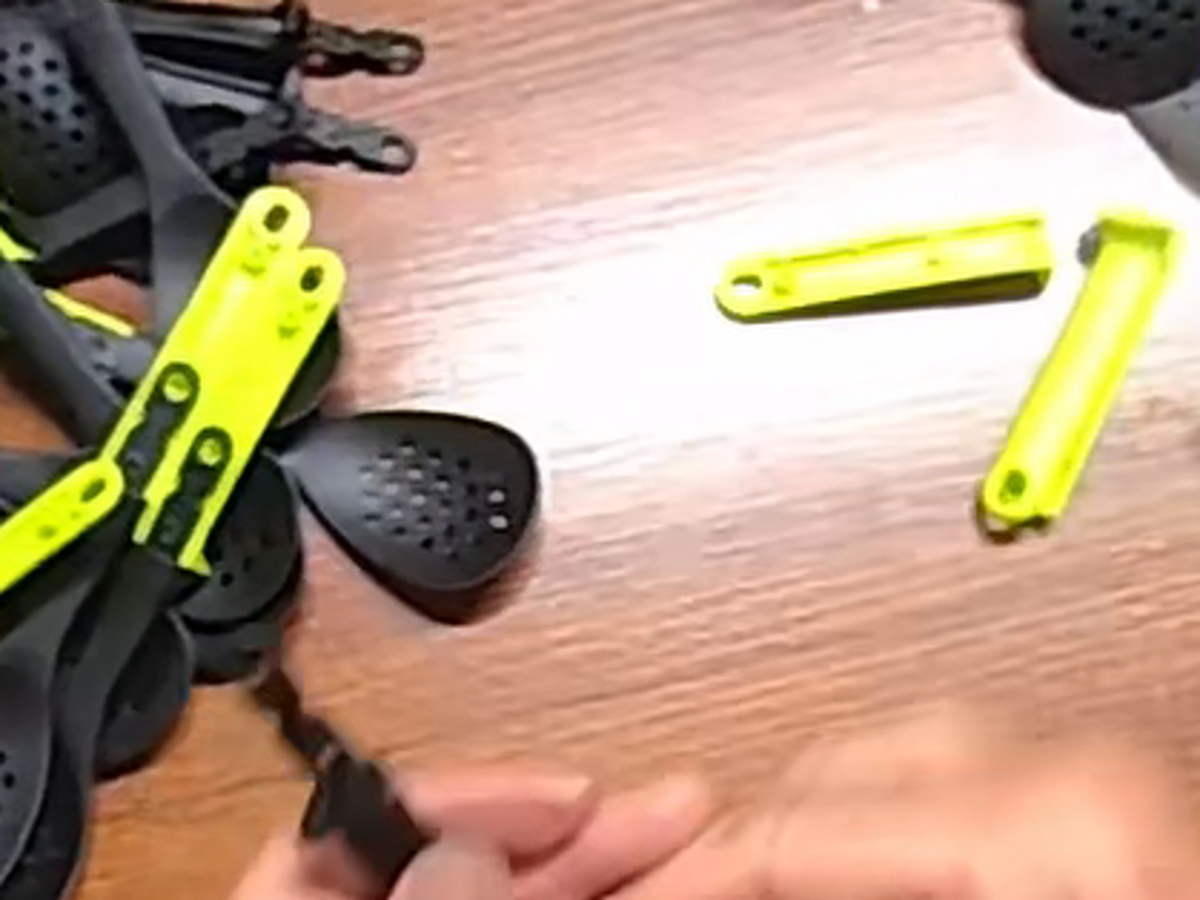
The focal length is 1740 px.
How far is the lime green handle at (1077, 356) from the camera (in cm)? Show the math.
Endpoints: (1146, 212), (1008, 538)
Physical size ≈ 8.0 cm
Apparent size = √((1146 − 1008)² + (538 − 212)²) = 354 px
Distance from the camera = focal length × physical size / apparent size = 1740 × 8.0 / 354 = 39.3 cm
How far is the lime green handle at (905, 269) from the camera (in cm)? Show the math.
Endpoints: (713, 288), (1053, 249)
Physical size ≈ 8.0 cm
Apparent size = √((1053 − 713)² + (288 − 249)²) = 342 px
Distance from the camera = focal length × physical size / apparent size = 1740 × 8.0 / 342 = 40.7 cm
